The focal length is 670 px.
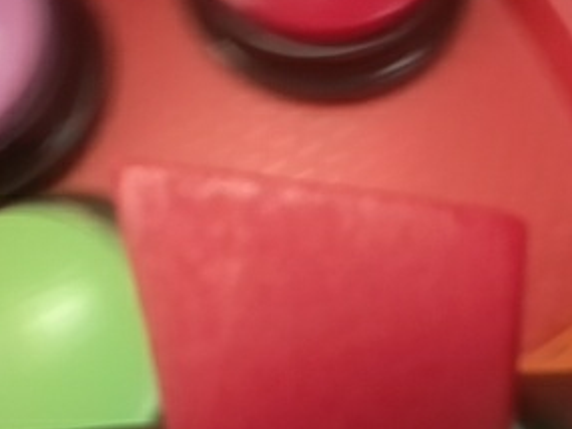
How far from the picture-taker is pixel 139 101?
0.649ft

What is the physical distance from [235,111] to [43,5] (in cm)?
5.7

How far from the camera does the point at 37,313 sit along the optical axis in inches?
6.33

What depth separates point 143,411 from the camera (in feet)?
0.522

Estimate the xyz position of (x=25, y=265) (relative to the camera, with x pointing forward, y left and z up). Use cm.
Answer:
(16.3, 6.3, -1.2)

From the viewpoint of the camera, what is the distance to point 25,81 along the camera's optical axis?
17.3cm

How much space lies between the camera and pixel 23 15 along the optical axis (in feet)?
0.568

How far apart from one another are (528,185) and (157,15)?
120 mm

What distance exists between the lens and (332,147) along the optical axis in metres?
0.191

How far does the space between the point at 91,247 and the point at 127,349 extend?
0.026m

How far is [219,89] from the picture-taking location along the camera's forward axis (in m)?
0.197

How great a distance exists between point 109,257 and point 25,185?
49 mm

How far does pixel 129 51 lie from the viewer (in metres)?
0.200

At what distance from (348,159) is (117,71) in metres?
0.073

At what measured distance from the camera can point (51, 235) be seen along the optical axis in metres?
0.163

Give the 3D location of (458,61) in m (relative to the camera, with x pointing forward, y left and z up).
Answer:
(0.192, -0.050, 0.045)

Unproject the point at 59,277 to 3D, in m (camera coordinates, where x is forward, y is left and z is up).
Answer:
(0.161, 0.054, -0.015)
